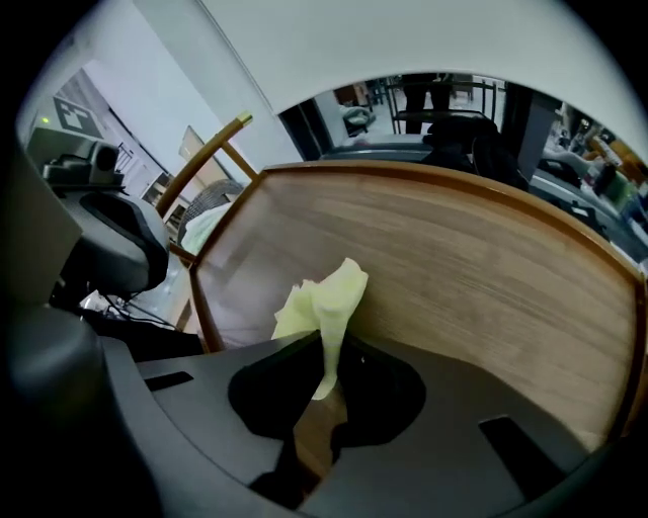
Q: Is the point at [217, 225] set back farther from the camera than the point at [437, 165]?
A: No
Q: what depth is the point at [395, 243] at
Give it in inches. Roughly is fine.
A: ~5 inches
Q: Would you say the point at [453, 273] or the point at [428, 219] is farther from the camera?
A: The point at [428, 219]
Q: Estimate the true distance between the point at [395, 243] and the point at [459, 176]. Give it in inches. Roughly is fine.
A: ~3 inches
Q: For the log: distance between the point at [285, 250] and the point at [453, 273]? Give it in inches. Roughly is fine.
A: ~6 inches
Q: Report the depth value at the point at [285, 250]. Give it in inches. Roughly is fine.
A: ~7 inches
